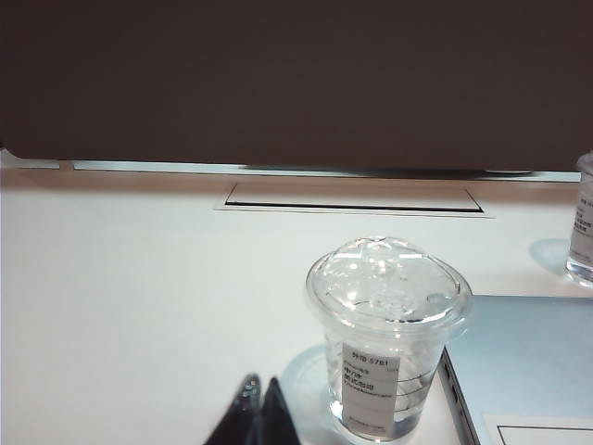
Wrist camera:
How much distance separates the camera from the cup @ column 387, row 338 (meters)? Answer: 0.208
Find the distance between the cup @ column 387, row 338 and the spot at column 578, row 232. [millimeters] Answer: 329
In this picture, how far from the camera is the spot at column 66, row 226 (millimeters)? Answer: 566
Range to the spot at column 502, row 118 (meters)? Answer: 0.666
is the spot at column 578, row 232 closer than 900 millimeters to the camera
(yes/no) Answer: yes
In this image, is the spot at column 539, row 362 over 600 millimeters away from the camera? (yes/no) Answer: no
